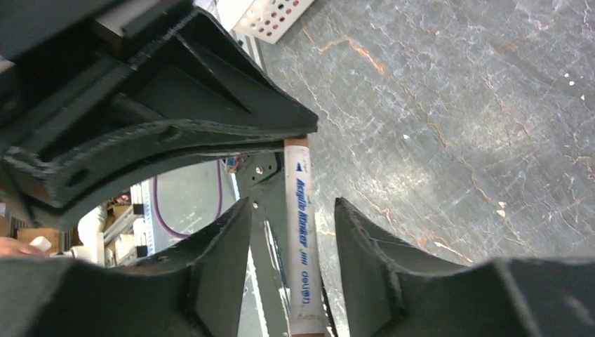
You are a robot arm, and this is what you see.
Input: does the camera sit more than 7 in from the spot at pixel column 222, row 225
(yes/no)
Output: no
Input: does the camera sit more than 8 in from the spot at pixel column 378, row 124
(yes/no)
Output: yes
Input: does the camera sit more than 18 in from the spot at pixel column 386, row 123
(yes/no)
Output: no
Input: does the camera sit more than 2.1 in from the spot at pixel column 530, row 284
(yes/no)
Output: no
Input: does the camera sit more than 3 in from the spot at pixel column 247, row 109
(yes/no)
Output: yes
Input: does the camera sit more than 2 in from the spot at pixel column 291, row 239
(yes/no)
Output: yes
